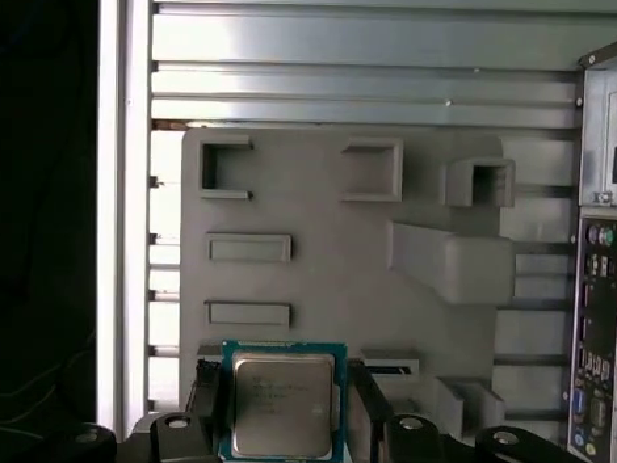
Estimate the distance that separates the cpu @ [282, 407] and the plate @ [315, 291]. Measure in inches. A rough figure will do.
8
Who's farther from the camera here, the surface at [403, 369] or the cpu @ [282, 407]?
surface at [403, 369]
Has the surface at [356, 390] got more than 2 inches of space between it and the camera?
yes
how far the surface at [255, 139] from the surface at [574, 387]
Measure in inches. A rough figure will do.
11
Can you tell how far the plate @ [315, 291] is from the camera in inches? A rough figure will do.
14
i need the depth for the surface at [570, 405]
Measure in inches. A rough figure will do.
15
Depth of the surface at [558, 320] from the viewer in inches? A rough figure will do.
15
